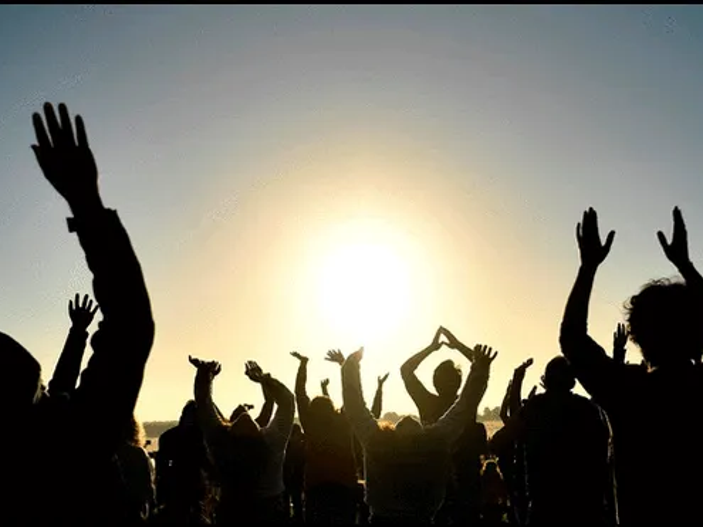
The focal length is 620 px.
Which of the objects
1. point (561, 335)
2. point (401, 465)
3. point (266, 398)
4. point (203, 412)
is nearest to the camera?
point (561, 335)

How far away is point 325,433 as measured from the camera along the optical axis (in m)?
6.61

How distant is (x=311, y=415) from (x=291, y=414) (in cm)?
52

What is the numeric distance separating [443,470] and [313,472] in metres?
1.82

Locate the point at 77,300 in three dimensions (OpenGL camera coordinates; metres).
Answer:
(-2.84, -0.38, -6.39)

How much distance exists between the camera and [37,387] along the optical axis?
2354 millimetres

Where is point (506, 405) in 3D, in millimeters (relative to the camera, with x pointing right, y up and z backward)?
(2442, -2241, -9718)

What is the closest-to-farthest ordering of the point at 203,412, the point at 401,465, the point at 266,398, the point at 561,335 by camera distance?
the point at 561,335, the point at 401,465, the point at 203,412, the point at 266,398

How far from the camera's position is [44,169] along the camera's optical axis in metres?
2.38

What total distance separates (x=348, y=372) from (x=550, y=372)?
2.19 meters

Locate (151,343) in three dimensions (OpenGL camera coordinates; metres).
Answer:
(-0.76, -0.30, -2.35)

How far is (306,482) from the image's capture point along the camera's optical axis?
6.67 meters

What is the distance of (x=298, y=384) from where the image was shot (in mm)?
8093

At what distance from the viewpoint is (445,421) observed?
17.6 feet

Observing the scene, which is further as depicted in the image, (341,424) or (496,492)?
(496,492)

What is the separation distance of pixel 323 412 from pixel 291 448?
122 inches

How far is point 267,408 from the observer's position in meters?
8.16

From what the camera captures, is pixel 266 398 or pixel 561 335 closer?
pixel 561 335

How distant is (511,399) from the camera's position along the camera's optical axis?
8.99m

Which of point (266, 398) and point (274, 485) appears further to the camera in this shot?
point (266, 398)

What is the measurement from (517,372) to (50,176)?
313 inches

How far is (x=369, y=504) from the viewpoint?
545 cm

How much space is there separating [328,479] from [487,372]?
7.03 feet
